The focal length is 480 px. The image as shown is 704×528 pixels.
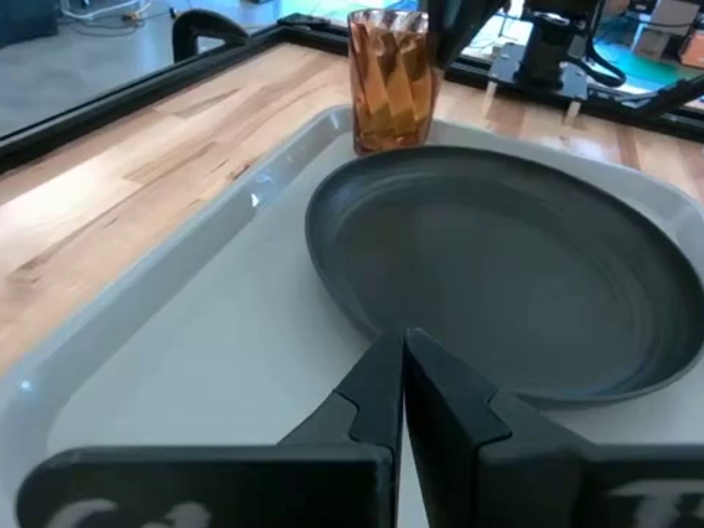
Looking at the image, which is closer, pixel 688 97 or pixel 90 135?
pixel 90 135

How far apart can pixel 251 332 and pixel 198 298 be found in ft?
0.140

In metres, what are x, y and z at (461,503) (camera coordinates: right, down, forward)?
(0.015, 0.034, 0.066)

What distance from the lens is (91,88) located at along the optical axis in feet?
8.402

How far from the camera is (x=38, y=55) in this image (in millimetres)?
2871

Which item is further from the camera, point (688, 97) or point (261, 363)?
point (688, 97)

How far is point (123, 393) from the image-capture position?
23.6 centimetres

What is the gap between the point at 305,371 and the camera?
0.257 metres

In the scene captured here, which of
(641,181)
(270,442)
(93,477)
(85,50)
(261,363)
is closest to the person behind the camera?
(93,477)

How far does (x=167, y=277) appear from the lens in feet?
0.920

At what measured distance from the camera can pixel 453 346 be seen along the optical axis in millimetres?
270

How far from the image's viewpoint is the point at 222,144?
0.452 m

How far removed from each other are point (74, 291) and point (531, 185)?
33.4cm

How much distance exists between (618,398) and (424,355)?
185mm

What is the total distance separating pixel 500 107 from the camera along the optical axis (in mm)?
610

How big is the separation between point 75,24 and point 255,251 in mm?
3965

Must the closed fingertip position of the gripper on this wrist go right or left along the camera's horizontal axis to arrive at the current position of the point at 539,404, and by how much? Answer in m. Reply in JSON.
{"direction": "right", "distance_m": 0.081}

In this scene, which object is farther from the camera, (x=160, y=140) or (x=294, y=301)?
(x=160, y=140)

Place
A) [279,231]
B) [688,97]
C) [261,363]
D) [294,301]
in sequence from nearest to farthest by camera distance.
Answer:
[261,363] → [294,301] → [279,231] → [688,97]

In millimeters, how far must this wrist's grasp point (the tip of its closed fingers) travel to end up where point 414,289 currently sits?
198

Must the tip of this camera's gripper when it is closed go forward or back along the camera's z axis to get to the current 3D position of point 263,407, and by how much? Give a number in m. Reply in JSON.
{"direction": "forward", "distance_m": 0.129}

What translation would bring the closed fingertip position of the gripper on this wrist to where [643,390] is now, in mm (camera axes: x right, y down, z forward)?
(130, 41, 117)

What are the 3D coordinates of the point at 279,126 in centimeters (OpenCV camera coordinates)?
(-7.5, -14.2, 49.4)

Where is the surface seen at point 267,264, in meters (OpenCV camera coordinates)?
(-0.057, 0.001, 0.322)

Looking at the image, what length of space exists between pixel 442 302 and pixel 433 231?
0.072 m

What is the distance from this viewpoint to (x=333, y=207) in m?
0.331

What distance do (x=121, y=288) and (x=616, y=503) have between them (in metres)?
0.263
